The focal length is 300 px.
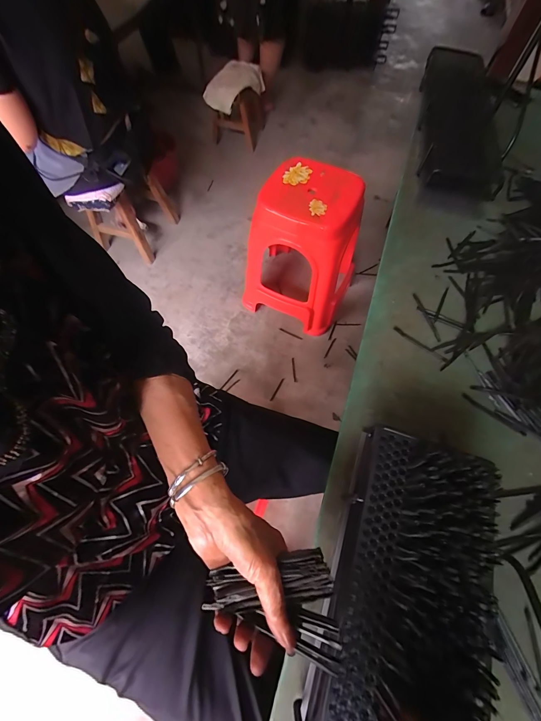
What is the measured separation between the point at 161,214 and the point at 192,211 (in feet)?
0.556

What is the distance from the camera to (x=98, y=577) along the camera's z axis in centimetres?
32.6

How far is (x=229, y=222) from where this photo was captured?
1511mm

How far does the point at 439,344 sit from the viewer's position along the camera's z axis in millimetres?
524

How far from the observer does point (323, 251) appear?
36.20 inches

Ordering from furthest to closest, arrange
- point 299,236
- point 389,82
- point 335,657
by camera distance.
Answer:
1. point 389,82
2. point 299,236
3. point 335,657

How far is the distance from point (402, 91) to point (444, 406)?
206.5 cm

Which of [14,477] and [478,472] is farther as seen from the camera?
[478,472]

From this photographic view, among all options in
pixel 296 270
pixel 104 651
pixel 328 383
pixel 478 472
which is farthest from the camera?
pixel 296 270

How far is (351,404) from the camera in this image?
478mm

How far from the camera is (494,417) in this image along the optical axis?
1.534 ft

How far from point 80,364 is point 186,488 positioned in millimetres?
143

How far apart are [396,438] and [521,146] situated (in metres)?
1.026

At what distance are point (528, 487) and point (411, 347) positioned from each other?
0.258 m

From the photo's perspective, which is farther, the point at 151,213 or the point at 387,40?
the point at 387,40

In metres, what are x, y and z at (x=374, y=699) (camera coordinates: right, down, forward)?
(0.091, 0.297, 0.259)

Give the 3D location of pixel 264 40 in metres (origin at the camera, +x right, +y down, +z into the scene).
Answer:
(-0.034, -1.794, 1.653)

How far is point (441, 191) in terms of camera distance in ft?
2.164

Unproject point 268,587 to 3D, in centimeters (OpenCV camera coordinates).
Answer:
(-0.2, 19.4, 25.2)

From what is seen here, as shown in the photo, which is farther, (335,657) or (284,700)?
(284,700)

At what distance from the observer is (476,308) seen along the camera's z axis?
55.5 cm

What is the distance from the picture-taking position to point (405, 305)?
22.03 inches

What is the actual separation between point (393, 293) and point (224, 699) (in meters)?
0.668
